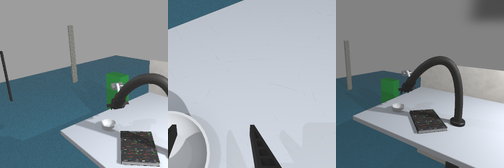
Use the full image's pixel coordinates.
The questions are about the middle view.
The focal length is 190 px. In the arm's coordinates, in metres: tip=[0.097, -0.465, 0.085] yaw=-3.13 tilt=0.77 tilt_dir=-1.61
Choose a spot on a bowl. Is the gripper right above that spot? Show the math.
Bowl: at (183, 151)
Spot straight below the gripper: (215, 142)
Offset right in the picture ≈ -0.037 m
Offset up in the picture ≈ -0.012 m
Picture right, in the arm's axes = (cos(yaw), sin(yaw)) = (cos(-3.13), sin(-3.13)) = (-1.000, -0.012)
Picture up, in the arm's axes = (-sin(yaw), cos(yaw)) = (0.012, -1.000)
Move = offset right × picture right + offset up × picture up = -0.037 × (-1.000, -0.012) + (-0.012) × (0.012, -1.000) = (0.037, 0.012) m
New position = tip + move = (0.097, -0.465) + (0.037, 0.012) = (0.134, -0.453) m
Distance to move = √(0.037² + 0.012²) = 0.039 m
Lined up (within 0.02 m)? 0.039 ≥ 0.02, so no
